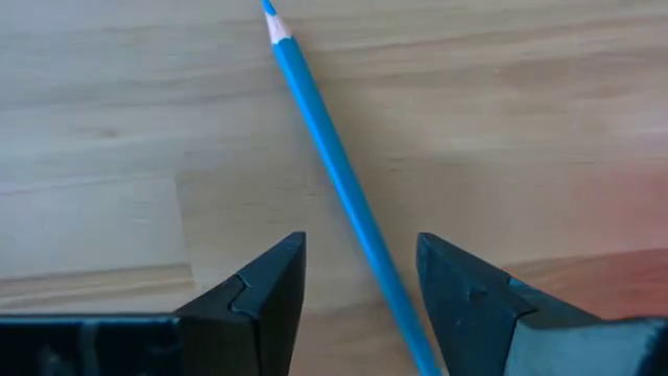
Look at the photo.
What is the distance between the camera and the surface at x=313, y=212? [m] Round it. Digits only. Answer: 0.12
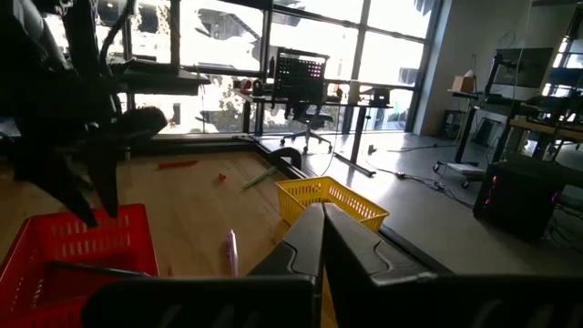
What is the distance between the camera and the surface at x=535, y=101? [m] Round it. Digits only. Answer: 2.68
